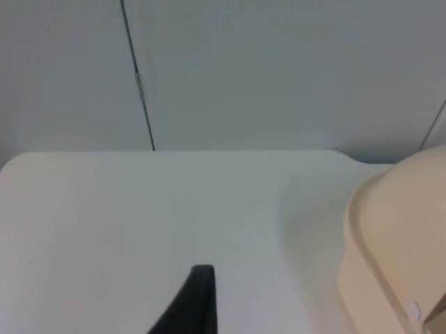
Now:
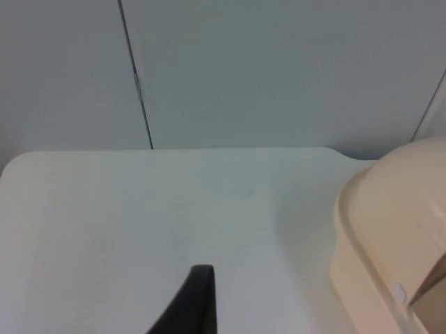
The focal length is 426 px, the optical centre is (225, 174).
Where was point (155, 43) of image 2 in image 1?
[157, 41]
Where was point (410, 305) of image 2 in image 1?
[425, 323]
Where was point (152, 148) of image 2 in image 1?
[154, 149]
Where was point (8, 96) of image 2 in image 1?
[5, 94]
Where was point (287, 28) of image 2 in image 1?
[296, 27]
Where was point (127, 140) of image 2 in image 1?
[128, 141]
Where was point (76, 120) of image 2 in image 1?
[75, 120]
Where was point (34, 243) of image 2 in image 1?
[30, 247]
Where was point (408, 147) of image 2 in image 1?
[425, 154]
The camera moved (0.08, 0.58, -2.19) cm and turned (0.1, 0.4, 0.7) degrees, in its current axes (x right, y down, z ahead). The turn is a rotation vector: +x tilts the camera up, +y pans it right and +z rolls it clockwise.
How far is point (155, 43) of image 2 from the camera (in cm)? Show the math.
In image 1: (157, 41)
Lens distortion: small
Without the rotation = (157, 41) rotated by (-0.1, -0.4, -0.7) degrees = (152, 43)
Parallax in x = 152 - 155 = -3 px, too small to triangulate
Depth by eye ≈ 50.9 cm
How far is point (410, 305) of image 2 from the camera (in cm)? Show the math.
In image 1: (425, 323)
Lens distortion: small
Without the rotation = (425, 323) rotated by (-0.1, -0.4, -0.7) degrees = (423, 321)
Parallax in y = 321 - 305 = 16 px
Pixels from centre = 321 - 174 = 147 px
Depth = (focal length × move down - pixels from centre × move ahead) / parallax = (426 × 0.58 - 147 × (-2.19)) / 16 = (247.08 - (-321.93)) / 16 = 569.01 / 16 = 35.6 cm
